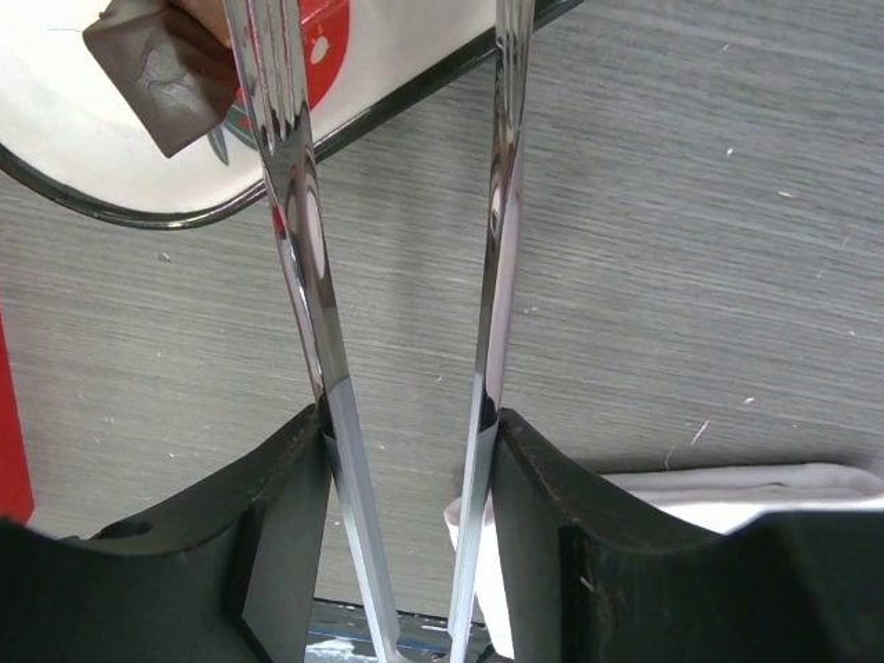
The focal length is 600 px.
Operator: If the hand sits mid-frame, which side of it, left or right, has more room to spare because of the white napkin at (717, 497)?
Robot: left
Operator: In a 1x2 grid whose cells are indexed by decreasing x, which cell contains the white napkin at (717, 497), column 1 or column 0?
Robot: column 0
